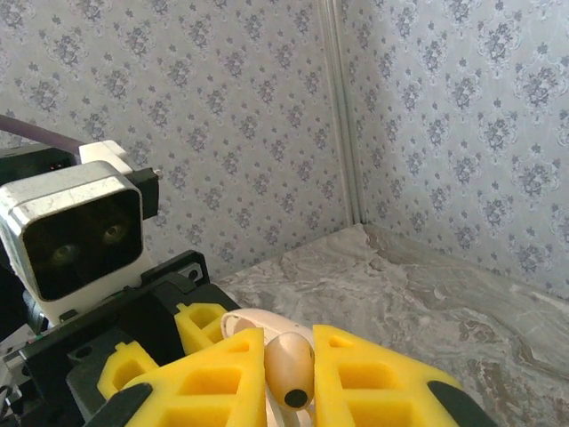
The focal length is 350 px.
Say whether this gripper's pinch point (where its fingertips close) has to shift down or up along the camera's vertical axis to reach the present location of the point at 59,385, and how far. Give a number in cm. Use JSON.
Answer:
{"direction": "down", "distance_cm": 3.3}

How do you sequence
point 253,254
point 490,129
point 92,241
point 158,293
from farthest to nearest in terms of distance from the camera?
point 253,254 > point 490,129 > point 158,293 > point 92,241

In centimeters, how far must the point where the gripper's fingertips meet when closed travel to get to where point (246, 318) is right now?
3.7

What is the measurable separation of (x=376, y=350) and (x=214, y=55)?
2.392 ft

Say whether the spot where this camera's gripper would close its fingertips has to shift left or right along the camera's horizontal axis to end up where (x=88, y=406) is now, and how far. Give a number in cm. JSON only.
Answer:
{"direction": "left", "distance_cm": 6.7}

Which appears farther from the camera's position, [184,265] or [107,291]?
[184,265]

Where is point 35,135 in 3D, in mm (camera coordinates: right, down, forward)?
(-123, -38, 169)

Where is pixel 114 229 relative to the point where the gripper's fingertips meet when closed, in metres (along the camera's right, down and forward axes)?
(-0.067, -0.030, 0.040)

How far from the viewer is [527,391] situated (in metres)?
0.375

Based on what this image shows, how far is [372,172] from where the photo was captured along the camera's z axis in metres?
0.843

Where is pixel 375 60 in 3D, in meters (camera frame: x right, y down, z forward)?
(0.187, -0.320, 0.718)

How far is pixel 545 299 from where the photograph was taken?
1.649 feet

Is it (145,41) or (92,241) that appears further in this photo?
(145,41)

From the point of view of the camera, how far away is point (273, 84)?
30.02 inches

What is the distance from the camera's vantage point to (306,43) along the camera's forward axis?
0.774 m

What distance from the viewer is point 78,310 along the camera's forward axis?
6.30 inches

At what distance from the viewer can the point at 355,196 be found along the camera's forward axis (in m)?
0.905

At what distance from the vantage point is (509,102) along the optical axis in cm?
50.4

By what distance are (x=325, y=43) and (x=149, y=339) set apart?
0.789 meters

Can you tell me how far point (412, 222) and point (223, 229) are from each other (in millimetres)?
421

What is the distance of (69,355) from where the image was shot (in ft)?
0.439

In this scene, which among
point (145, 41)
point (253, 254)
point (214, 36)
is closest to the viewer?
point (145, 41)

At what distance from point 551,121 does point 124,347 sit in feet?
1.845

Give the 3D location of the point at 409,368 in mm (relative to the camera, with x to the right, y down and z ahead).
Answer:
(24, 31, 68)

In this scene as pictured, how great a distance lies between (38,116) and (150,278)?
57.8cm

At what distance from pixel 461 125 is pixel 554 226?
209 mm
